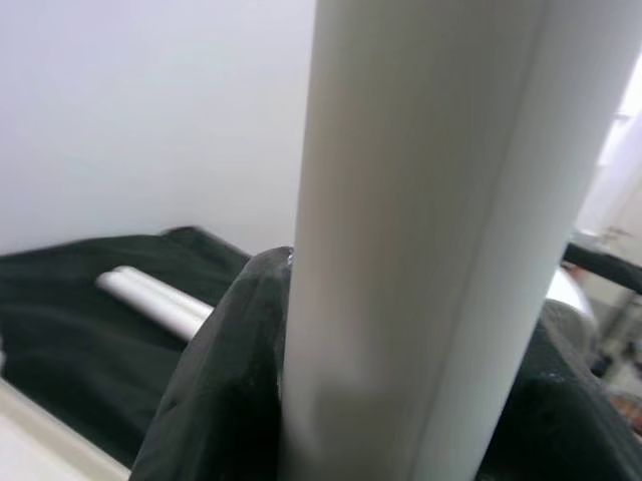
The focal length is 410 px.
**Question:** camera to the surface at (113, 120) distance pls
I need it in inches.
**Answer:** roughly 19.3 inches

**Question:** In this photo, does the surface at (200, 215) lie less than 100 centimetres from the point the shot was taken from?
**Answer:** yes

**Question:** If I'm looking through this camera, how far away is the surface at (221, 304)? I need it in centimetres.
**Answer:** roughly 7.1 centimetres

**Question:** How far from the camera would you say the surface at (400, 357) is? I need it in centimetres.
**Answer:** roughly 6.1 centimetres

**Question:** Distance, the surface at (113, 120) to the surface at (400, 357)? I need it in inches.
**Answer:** roughly 20.8 inches

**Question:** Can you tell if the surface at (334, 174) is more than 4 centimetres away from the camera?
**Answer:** yes

